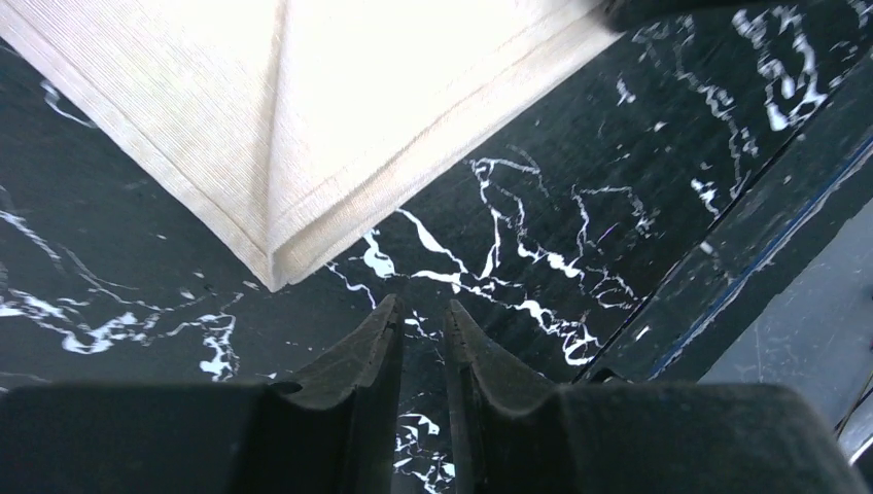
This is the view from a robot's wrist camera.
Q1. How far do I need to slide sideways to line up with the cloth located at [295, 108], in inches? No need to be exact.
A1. 2 left

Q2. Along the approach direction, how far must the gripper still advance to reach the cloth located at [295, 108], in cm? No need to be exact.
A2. 8

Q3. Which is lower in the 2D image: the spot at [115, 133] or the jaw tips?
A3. the jaw tips

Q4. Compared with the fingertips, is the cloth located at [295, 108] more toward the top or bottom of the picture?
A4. top

